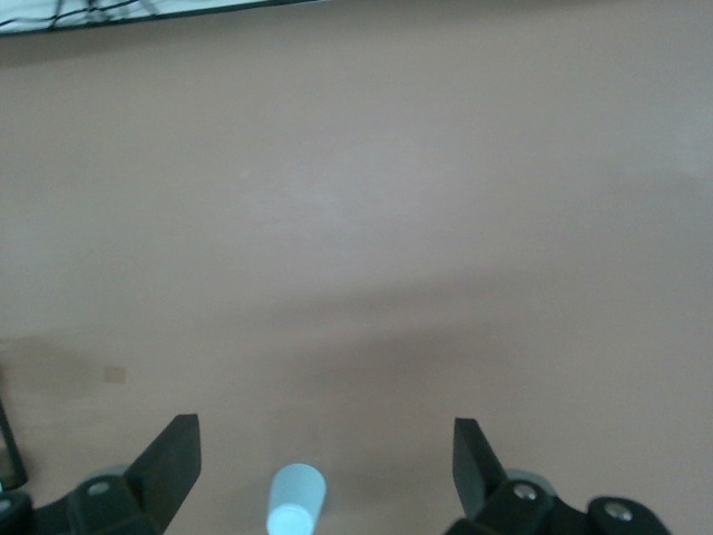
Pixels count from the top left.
Q1. Distance, pixel [519, 113] to pixel [674, 382]? Answer in inches.
A1. Approximately 17.1 inches

Q2. Distance, pixel [202, 84] to pixel [20, 214]? Answer in inches.
A2. Approximately 11.8 inches

Q3. Distance, pixel [282, 295] to pixel [523, 357]? Answer in inches.
A3. Approximately 13.5 inches

Q4. Depth of pixel [202, 84] from the viewer? Answer in inches.
A4. Approximately 22.1 inches

Q5. What distance is pixel [519, 113] from the camera at? Answer in inches.
A5. Approximately 22.5 inches

Q6. depth from camera for pixel [282, 295]
Answer in inches.
A6. Approximately 23.0 inches

Q7. From this vantage point, how far off is pixel [20, 214]? Answer in inches.
A7. Approximately 22.4 inches

Q8. distance camera pixel [59, 117]
Answer in inches.
A8. Approximately 22.1 inches

